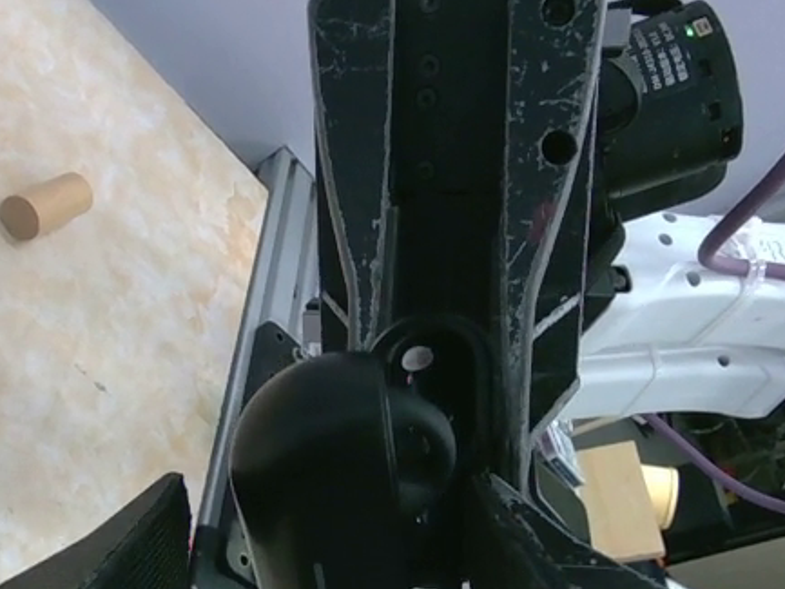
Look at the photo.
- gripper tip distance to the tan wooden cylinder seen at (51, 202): 32.4 centimeters.
